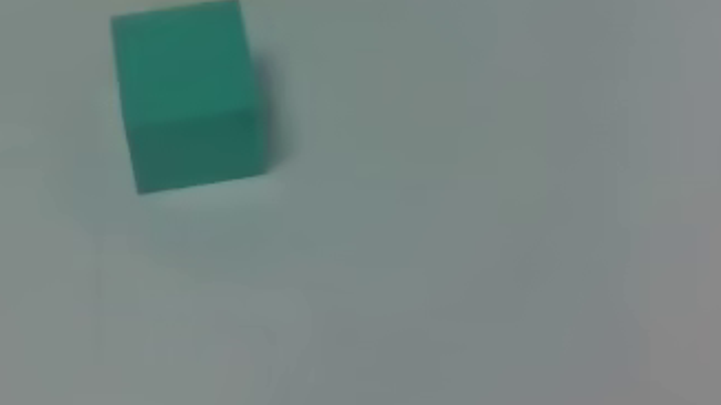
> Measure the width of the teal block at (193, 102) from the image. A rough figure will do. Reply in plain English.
0.04 metres or so.
